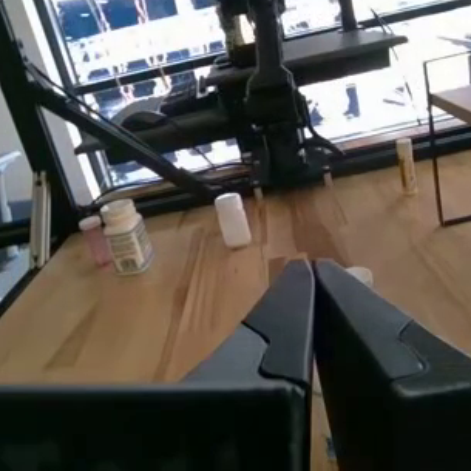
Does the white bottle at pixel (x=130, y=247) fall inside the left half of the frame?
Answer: Yes
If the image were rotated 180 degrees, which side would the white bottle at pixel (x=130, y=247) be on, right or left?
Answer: Right
